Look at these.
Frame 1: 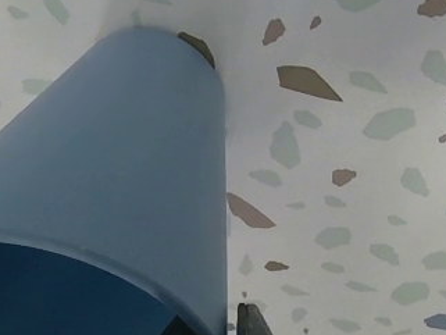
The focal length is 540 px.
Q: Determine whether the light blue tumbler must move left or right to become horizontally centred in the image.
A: Right
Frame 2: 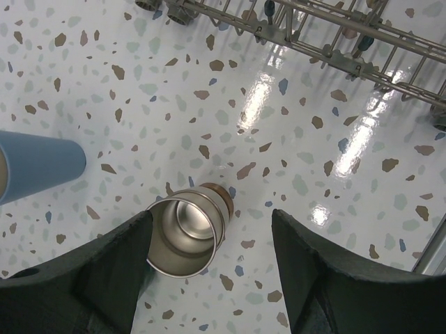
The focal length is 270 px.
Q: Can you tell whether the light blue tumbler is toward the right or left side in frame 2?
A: Left
